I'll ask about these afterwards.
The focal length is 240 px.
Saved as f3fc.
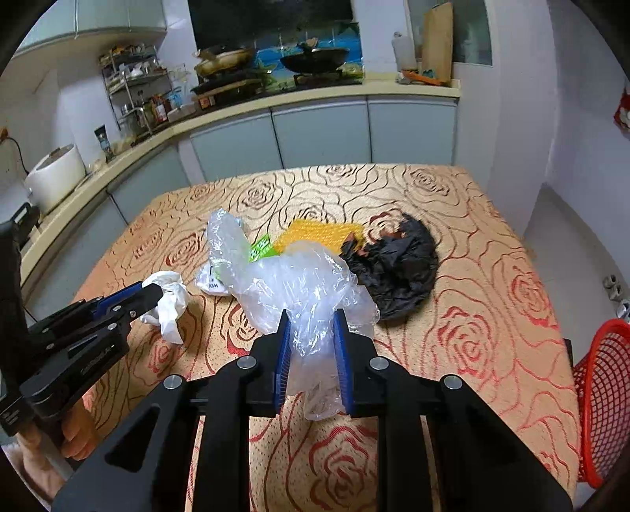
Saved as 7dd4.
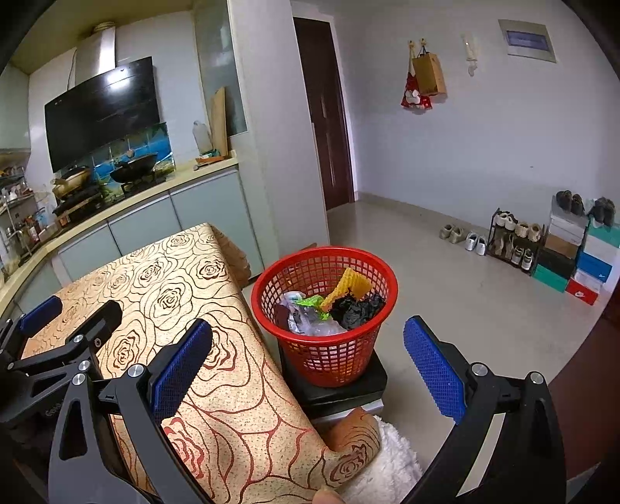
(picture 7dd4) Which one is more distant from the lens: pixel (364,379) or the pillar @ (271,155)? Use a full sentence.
Looking at pixel (364,379) and the pillar @ (271,155), the one further back is the pillar @ (271,155).
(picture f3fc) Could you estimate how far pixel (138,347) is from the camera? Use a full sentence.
Pixel (138,347) sits 18.7 cm from the camera.
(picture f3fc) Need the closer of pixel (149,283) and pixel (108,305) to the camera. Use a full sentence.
Looking at pixel (149,283) and pixel (108,305), the camera sits closer to pixel (108,305).
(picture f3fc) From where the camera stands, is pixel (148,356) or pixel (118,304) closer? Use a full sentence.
The nearer to the camera, of pixel (148,356) and pixel (118,304), is pixel (118,304).
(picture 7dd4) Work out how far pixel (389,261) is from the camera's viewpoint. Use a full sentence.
The range from the camera to pixel (389,261) is 149.1 cm.
